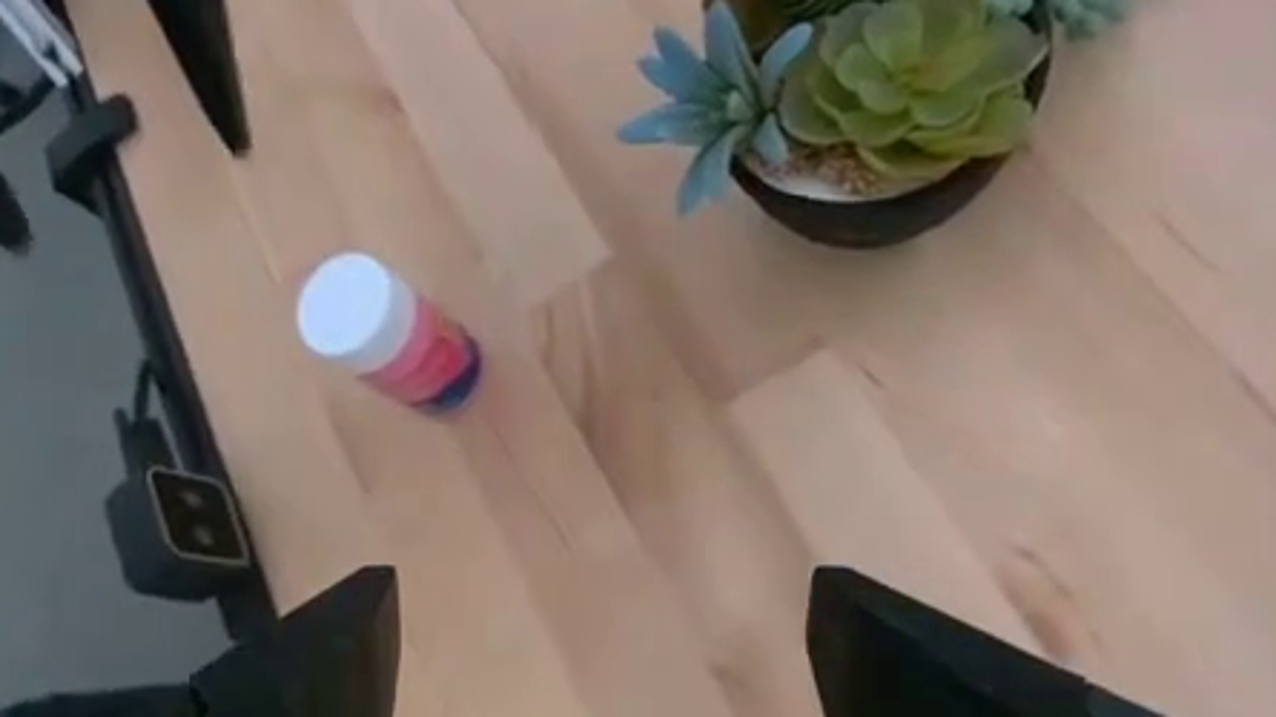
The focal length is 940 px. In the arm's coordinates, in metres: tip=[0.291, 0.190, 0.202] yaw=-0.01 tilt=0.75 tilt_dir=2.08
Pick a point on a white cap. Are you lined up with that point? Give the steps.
White cap: pixel (356, 302)
Going straight down, the gripper lands at: (840, 668)
Offset right in the image ≈ -0.139 m
Offset up in the image ≈ 0.120 m
Image right, in the arm's axes = (cos(yaw), sin(yaw)) = (cos(-0.01), sin(-0.01)) = (1.000, -0.010)
Image up, in the arm's axes = (-sin(yaw), cos(yaw)) = (0.010, 1.000)
Move = offset right × image right + offset up × image up = -0.139 × (1.000, -0.010) + 0.120 × (0.010, 1.000) = (-0.138, 0.121) m
New position = tip + move = (0.291, 0.190) + (-0.138, 0.121) = (0.153, 0.311) m
Length of the move = √((-0.138)² + 0.121²) = 0.184 m
Lined up (within 0.02 m)? 0.184 ≥ 0.02, so no
